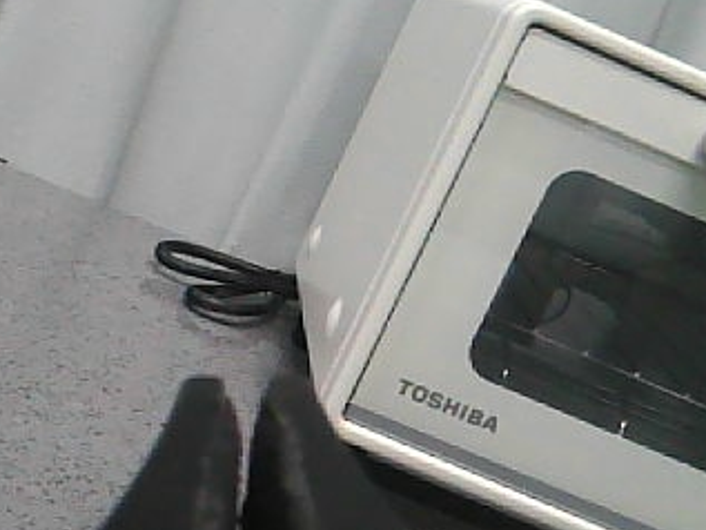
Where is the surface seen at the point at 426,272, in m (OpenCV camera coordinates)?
(0.027, 0.003, 0.411)

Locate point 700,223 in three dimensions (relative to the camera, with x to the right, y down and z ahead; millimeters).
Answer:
(125, -16, 412)

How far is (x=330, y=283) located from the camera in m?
0.489

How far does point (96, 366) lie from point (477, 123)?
0.605 feet

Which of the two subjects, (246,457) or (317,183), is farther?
(317,183)

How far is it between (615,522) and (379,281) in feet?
0.413

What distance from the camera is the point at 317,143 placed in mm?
671

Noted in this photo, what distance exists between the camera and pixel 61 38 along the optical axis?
63.8 centimetres

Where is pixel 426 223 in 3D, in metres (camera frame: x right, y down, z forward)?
(0.027, -0.015, 0.404)

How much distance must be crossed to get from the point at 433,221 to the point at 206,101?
0.303 m

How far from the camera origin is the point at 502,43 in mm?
387

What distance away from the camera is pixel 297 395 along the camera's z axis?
4.14 inches

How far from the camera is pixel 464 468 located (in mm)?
425

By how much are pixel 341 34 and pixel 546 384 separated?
30.2 cm

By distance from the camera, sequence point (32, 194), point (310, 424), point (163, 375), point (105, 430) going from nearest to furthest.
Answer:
point (310, 424) → point (105, 430) → point (163, 375) → point (32, 194)

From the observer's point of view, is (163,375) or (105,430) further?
(163,375)

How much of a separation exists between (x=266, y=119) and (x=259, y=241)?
78mm

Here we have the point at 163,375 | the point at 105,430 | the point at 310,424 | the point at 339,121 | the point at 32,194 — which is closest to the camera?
the point at 310,424

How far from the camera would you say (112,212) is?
0.658m

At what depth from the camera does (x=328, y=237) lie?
21.27 inches

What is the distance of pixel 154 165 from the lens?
2.224 feet

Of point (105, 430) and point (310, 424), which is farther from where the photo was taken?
point (105, 430)

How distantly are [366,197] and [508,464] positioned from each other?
0.132m
